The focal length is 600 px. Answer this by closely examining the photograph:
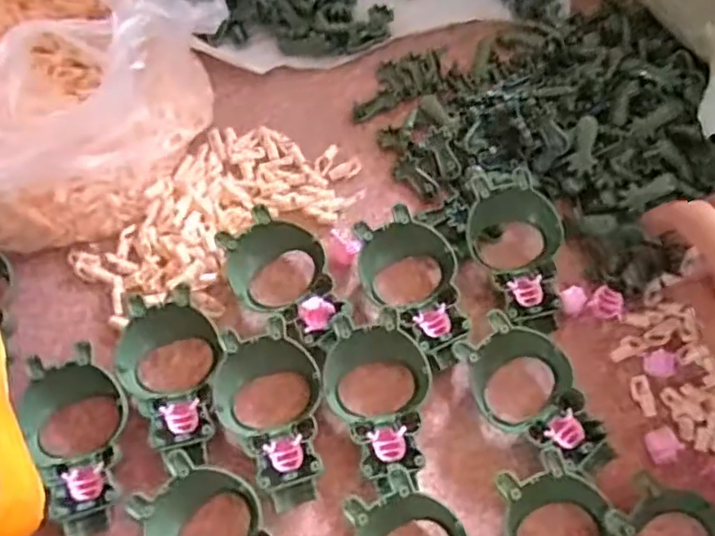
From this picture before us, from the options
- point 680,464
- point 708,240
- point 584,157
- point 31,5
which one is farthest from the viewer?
point 31,5

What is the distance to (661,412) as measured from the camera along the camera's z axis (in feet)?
1.171

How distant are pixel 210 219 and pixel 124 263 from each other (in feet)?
0.203

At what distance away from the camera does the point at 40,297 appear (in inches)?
15.37

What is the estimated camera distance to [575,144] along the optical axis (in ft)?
1.319

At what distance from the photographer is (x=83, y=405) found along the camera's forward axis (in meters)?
0.365

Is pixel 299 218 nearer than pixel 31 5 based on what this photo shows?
Yes

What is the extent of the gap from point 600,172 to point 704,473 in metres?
0.193

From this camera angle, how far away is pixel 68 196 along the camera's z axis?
1.224 feet

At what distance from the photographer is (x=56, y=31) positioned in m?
0.380

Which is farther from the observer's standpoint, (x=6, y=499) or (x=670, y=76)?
(x=670, y=76)

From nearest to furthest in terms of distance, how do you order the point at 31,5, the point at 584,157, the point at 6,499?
the point at 6,499, the point at 584,157, the point at 31,5

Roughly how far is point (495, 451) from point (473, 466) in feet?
0.051

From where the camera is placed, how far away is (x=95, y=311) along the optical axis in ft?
1.267

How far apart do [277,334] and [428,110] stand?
20.0 centimetres

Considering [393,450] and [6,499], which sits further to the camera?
[393,450]

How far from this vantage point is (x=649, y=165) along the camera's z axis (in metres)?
0.399

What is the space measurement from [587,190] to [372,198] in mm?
146

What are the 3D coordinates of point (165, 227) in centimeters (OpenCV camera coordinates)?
(-12.7, -2.6, 39.5)

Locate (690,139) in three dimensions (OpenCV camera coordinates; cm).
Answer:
(22.8, -8.8, 41.1)

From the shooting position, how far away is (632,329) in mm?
382

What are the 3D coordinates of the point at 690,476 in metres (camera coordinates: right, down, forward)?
(0.191, 0.119, 0.342)

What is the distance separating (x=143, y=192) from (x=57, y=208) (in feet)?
0.171
